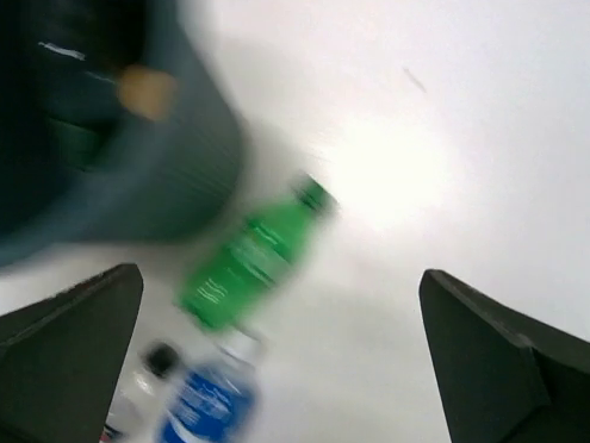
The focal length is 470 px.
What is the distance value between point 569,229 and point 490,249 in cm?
6.9

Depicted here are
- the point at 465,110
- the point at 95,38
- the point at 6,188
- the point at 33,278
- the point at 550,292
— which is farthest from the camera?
the point at 33,278

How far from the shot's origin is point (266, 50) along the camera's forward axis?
46.5cm

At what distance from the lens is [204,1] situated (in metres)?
0.482

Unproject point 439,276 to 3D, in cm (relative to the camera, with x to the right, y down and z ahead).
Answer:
(4.2, 1.6, 13.5)

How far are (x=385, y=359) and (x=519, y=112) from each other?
9.94 inches

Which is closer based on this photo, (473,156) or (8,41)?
(8,41)

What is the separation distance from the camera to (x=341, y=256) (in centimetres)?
42.8

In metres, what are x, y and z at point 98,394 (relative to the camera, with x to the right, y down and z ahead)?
(-0.051, 0.045, 0.120)

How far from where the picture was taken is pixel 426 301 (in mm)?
146

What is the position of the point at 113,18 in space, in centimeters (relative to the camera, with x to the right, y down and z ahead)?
(-11.5, -12.9, 29.8)

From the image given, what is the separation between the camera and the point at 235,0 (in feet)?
1.563

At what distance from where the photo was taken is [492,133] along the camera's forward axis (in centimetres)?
42.0

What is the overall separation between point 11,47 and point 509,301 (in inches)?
17.83

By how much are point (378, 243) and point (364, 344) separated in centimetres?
9.2

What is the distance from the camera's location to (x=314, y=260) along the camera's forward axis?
0.432 metres

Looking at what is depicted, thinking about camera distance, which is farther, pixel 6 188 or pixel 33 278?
pixel 33 278

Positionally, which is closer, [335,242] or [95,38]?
[95,38]

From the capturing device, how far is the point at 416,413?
40.1 cm

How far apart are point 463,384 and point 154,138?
0.177 meters

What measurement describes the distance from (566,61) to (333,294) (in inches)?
11.78

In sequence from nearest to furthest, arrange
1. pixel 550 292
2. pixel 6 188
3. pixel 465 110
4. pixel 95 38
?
pixel 95 38, pixel 6 188, pixel 550 292, pixel 465 110

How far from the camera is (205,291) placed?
0.399 m
